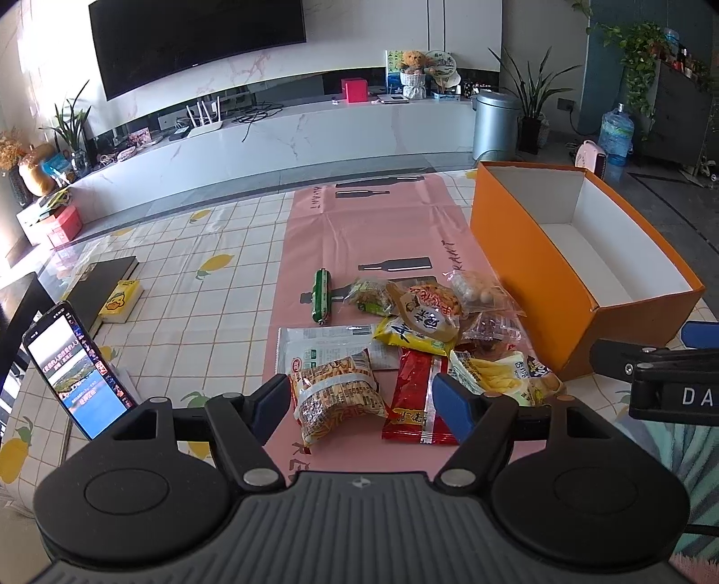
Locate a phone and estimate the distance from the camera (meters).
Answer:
(77, 369), 0.233 meters

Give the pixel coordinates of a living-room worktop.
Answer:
(180,288)

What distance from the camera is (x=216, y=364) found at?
1.171ft

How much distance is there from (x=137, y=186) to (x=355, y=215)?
171.3cm

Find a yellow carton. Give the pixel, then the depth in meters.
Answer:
(119, 306), 0.405 meters

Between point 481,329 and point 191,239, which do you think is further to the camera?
point 191,239

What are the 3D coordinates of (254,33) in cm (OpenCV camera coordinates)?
(-55.3, -137.5, 126.3)

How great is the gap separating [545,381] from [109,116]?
2390 mm

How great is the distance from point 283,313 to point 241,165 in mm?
1536

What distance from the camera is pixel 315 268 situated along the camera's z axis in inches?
18.17

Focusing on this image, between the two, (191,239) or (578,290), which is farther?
(191,239)

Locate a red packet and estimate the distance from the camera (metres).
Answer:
(416, 395), 0.297 metres

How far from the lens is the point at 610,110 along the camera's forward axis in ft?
5.940

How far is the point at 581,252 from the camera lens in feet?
1.512

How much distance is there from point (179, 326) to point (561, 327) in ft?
1.482

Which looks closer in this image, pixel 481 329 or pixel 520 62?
pixel 481 329

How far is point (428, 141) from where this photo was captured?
67.94 inches

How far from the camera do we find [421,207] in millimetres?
551

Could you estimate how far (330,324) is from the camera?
1.274ft

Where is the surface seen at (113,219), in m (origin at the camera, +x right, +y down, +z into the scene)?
(-1.478, -0.481, 1.566)

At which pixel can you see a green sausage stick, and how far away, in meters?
[321, 302], 0.384 meters

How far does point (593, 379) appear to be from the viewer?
0.307m
